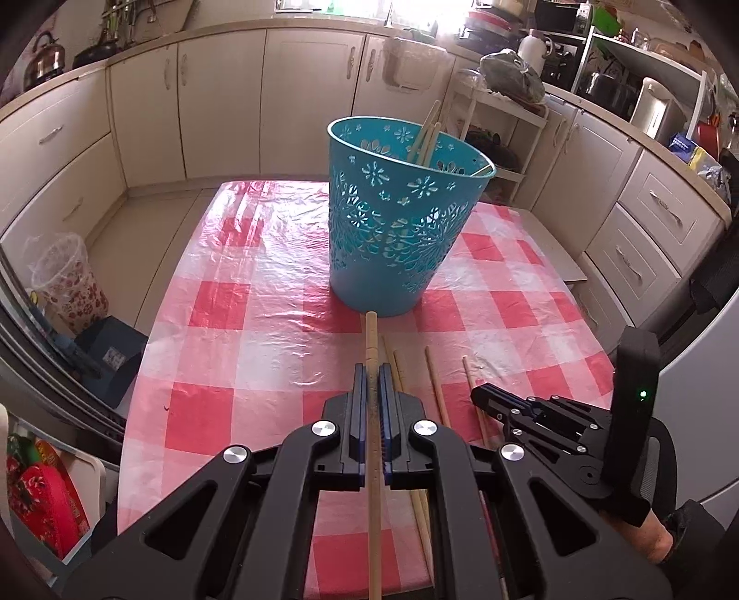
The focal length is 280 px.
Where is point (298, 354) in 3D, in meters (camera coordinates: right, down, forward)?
(-0.059, 0.046, 0.235)

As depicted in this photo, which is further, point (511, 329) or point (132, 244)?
point (132, 244)

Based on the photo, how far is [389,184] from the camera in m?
0.166

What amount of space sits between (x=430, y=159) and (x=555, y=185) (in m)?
0.978

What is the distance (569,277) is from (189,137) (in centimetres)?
152.5

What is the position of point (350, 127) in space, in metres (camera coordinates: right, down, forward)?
(-0.015, -0.150, 0.214)

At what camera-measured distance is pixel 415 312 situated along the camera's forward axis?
0.291 m

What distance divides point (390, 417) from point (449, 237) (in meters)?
0.162

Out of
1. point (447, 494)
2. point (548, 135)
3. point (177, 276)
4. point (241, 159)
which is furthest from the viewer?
point (241, 159)

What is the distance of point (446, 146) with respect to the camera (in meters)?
0.236

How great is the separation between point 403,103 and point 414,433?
1226 mm

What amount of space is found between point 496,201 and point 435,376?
1.143 metres

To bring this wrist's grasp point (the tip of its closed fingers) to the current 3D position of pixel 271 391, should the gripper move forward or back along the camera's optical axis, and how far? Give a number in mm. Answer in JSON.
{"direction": "forward", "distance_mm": 78}

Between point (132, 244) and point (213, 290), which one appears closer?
point (213, 290)

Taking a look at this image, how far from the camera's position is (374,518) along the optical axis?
3.77 inches

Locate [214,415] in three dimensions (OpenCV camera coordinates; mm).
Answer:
(-117, 88, 182)

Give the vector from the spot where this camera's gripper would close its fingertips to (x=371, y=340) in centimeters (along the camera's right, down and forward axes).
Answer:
(0.2, -1.5, 1.1)

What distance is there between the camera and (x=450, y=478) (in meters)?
0.059

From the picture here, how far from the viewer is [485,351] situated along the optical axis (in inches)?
10.72

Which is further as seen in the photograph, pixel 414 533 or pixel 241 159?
pixel 241 159

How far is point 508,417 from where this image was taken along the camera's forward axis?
0.182m

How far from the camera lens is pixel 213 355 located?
0.704ft

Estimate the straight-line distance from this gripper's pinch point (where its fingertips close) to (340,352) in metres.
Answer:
0.117

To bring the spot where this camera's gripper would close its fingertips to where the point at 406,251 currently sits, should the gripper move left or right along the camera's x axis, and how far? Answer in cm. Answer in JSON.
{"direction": "right", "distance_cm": 2.9}

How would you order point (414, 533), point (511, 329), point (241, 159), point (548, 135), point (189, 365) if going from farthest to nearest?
point (241, 159), point (548, 135), point (511, 329), point (189, 365), point (414, 533)

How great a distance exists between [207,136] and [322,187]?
3.091ft

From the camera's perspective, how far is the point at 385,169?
0.519 ft
